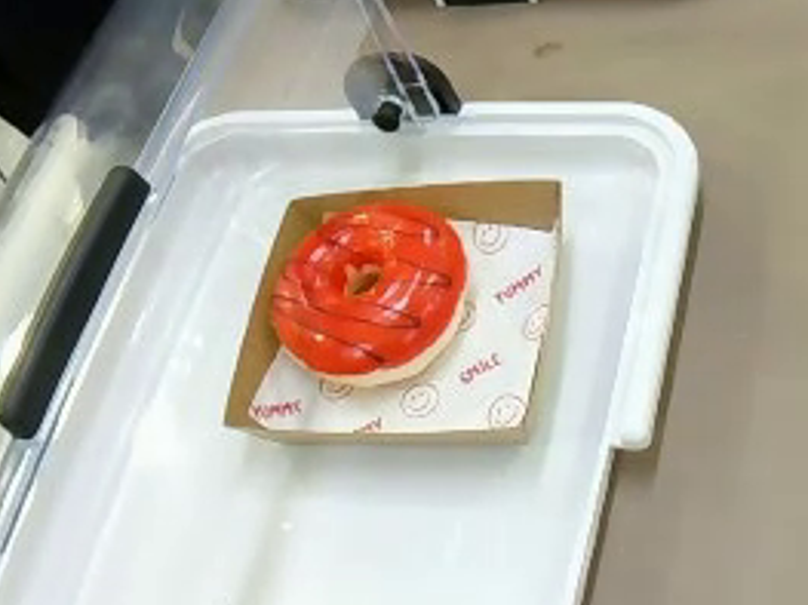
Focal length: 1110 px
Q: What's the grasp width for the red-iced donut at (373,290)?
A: 8.3 cm.
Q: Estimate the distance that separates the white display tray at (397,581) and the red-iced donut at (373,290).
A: 13.2 cm.
